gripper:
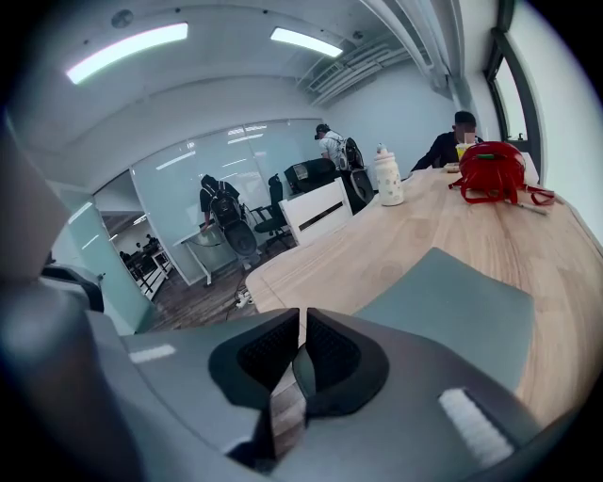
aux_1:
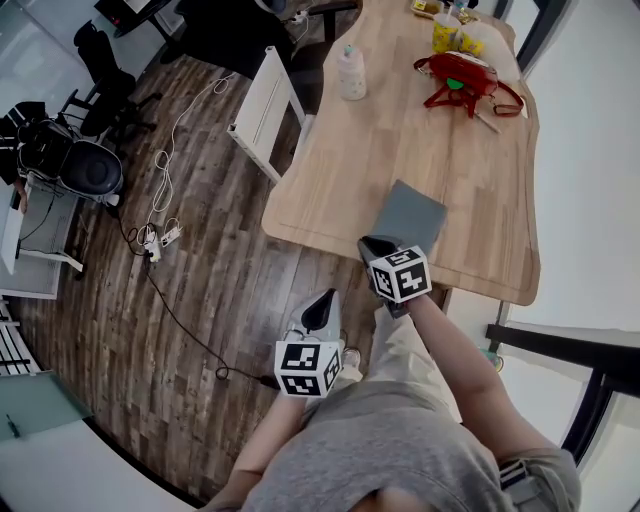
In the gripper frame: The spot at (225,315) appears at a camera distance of 1.23 m.
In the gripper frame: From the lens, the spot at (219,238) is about 2.30 m away.
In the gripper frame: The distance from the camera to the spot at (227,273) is 2.08 m.
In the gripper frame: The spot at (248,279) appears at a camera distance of 0.31 m.
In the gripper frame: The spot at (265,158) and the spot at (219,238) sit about 1.83 m from each other.
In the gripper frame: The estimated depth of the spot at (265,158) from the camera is 2.65 m.
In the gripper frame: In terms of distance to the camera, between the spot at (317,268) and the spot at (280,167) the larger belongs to the spot at (280,167).
